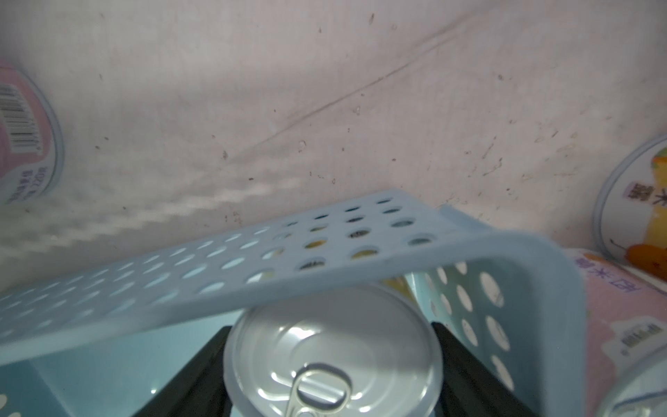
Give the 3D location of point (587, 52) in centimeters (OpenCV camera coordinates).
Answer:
(12.4, -6.7, 11.2)

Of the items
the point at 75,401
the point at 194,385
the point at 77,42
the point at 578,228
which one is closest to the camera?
the point at 194,385

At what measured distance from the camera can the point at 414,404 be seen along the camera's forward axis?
0.08 meters

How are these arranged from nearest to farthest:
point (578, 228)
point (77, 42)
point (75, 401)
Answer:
point (77, 42)
point (578, 228)
point (75, 401)

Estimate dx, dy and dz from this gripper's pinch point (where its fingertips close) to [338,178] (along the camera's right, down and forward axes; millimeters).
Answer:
(5, -63, 34)

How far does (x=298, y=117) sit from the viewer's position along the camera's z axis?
12.1 cm

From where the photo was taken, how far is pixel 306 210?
0.13 meters

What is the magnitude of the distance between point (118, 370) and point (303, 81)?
0.720 feet

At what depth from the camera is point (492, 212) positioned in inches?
5.26

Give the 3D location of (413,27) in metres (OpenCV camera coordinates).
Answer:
(0.039, -0.077, 0.110)

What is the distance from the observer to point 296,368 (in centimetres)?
8.0

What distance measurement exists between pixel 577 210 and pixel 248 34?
197 mm

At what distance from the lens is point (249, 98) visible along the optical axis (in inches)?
4.67

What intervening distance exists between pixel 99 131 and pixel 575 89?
0.24 m

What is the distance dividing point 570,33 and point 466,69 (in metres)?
0.05

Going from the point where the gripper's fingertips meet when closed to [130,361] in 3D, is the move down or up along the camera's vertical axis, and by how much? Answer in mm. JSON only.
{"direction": "down", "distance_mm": 51}

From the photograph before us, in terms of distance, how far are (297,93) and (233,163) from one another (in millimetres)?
49

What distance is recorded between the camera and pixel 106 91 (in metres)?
0.12

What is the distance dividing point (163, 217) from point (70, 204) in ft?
0.17

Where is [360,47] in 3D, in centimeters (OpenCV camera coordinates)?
(1.5, -7.0, 11.2)

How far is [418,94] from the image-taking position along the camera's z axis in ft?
0.39

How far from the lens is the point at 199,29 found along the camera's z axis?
111 mm

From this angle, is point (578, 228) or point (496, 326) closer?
point (496, 326)

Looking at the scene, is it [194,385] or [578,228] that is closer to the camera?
[194,385]

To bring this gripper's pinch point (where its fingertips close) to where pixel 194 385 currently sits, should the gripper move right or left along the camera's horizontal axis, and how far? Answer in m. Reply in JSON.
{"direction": "left", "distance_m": 0.039}

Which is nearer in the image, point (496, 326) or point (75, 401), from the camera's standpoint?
point (496, 326)

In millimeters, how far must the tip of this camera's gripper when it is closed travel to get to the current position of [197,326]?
108
